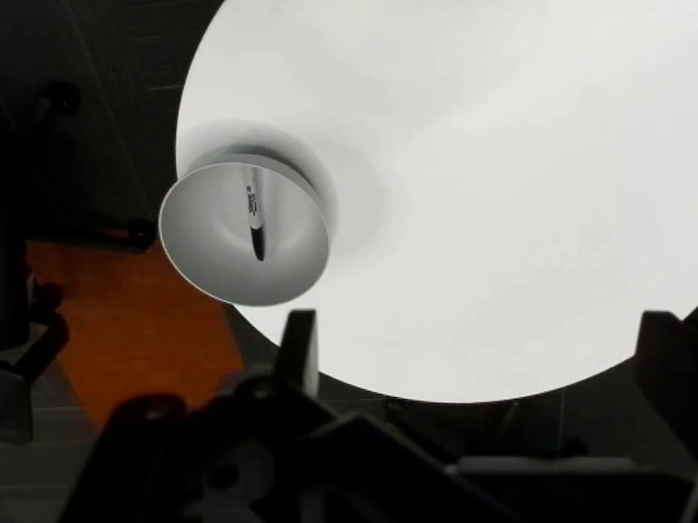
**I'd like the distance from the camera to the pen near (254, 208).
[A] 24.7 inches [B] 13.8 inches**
A

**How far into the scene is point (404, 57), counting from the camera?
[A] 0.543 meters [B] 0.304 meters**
A

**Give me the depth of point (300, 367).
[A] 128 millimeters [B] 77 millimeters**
A

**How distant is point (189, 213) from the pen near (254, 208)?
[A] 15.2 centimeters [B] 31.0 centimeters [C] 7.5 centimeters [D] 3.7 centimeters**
C

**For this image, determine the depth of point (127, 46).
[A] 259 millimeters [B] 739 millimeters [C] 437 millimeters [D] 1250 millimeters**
D

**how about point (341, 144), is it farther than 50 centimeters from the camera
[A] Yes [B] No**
A

